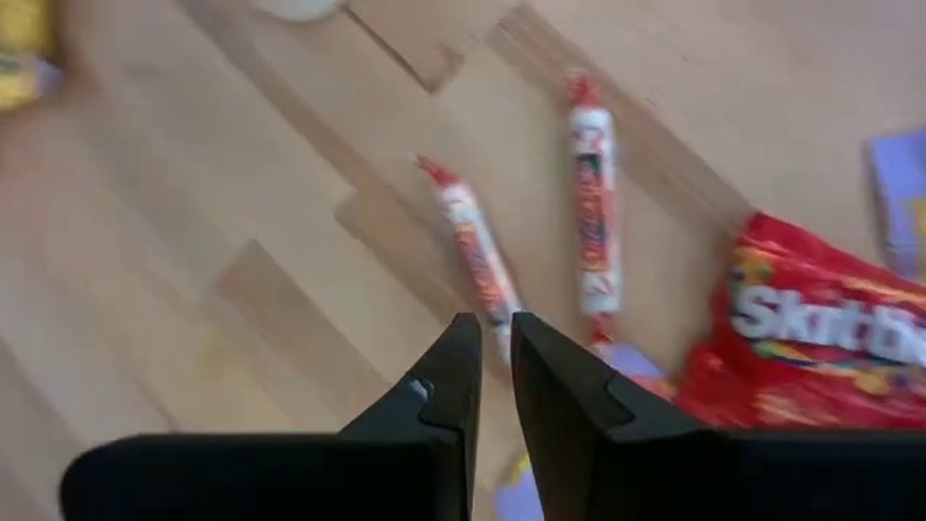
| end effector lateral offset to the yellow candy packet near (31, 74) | 0.19 meters to the left |
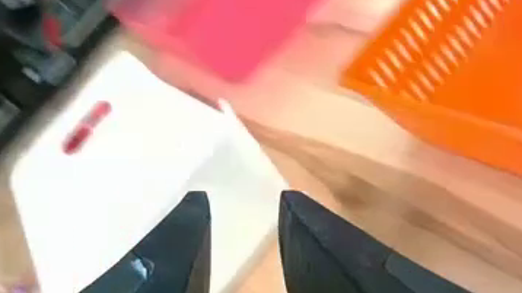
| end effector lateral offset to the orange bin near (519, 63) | 0.15 meters to the right |
